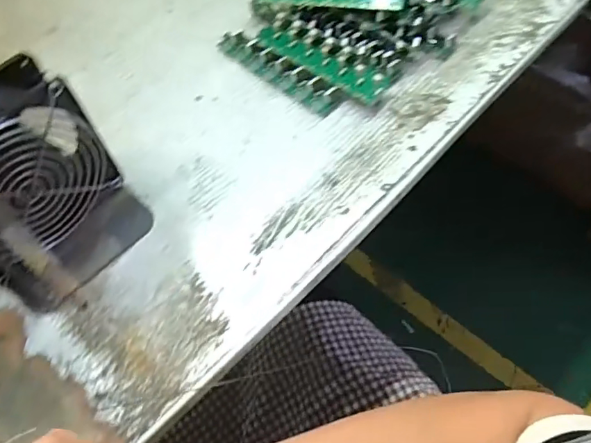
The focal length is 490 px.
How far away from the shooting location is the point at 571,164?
1.041 metres

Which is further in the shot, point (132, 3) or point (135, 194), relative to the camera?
point (132, 3)

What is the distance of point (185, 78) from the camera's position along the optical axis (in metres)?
0.466

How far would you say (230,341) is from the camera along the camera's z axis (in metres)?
0.345

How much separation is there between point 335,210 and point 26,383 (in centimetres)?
24.7

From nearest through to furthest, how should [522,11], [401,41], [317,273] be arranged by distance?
[317,273] < [401,41] < [522,11]

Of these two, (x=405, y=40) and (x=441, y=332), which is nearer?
(x=405, y=40)

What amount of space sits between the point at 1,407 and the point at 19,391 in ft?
0.042

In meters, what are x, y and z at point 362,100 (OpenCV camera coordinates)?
(0.060, -0.108, 0.434)

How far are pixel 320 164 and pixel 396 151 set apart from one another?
0.066 m

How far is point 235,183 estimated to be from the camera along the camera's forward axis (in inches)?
16.17

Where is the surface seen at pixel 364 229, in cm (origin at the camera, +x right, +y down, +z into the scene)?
(5.5, 0.6, 38.6)

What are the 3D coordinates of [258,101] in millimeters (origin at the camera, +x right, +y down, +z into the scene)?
(-34, -111, 453)

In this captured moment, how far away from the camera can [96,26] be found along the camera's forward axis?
0.503m

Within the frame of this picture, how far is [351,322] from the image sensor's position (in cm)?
57.6

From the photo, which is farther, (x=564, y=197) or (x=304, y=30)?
(x=564, y=197)

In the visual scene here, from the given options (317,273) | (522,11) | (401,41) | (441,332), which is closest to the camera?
(317,273)

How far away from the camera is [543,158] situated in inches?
41.84

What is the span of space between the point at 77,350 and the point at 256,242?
0.144 meters

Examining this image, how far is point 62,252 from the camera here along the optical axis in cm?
37.6

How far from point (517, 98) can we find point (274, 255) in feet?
2.820

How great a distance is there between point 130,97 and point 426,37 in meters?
0.287

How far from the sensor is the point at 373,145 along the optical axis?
1.385 ft
